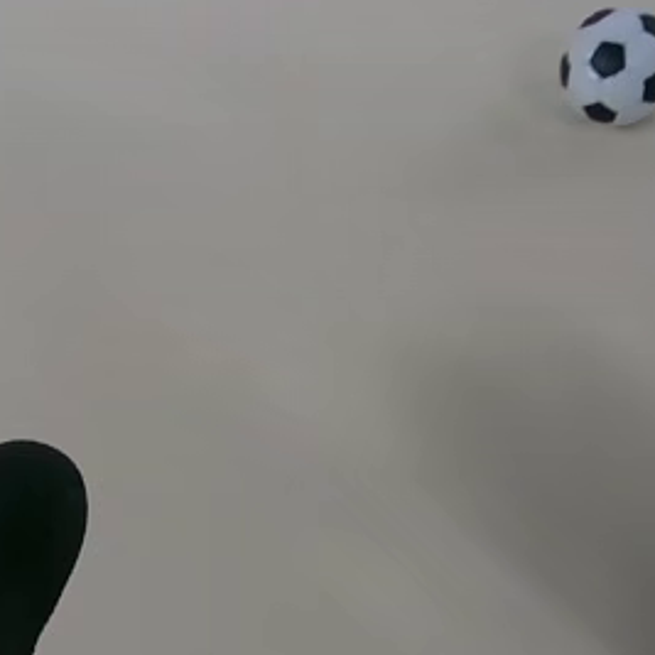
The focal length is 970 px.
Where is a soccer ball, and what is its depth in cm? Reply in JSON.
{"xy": [621, 60], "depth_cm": 17.9}
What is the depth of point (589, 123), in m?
0.18
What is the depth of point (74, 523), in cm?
10.3
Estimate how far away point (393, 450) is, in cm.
15.8
